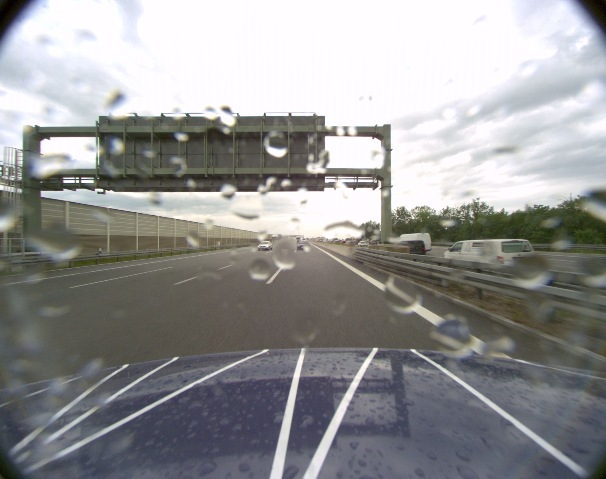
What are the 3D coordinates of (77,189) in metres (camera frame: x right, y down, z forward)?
(-17.26, -3.99, 16.18)

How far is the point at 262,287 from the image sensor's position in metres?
7.54

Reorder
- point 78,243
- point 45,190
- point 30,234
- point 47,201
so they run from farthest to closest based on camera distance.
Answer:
point 78,243
point 47,201
point 45,190
point 30,234

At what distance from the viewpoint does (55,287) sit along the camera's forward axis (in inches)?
339

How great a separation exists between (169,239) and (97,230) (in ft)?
37.9

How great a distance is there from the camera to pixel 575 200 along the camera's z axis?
54.6 m

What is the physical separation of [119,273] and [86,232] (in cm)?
1479

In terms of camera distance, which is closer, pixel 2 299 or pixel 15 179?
pixel 2 299

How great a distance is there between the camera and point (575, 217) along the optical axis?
5205cm

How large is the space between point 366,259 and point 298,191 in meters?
8.33

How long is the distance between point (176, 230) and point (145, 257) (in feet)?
43.1

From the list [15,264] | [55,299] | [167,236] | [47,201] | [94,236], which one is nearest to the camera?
[55,299]

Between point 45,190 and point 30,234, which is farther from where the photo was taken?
point 45,190

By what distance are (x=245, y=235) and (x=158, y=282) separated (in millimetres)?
70566

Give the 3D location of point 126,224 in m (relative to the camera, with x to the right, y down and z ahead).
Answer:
(-21.72, -2.11, 25.94)

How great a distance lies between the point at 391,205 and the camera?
585 inches

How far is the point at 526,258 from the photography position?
1018 cm

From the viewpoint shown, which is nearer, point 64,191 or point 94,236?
point 64,191

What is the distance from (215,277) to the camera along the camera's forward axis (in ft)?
32.0

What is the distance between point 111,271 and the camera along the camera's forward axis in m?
13.0

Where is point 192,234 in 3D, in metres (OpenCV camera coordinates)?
(-21.59, -1.46, 41.24)

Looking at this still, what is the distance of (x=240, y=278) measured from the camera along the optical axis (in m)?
9.41

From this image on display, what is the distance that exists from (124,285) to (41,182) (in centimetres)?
1544
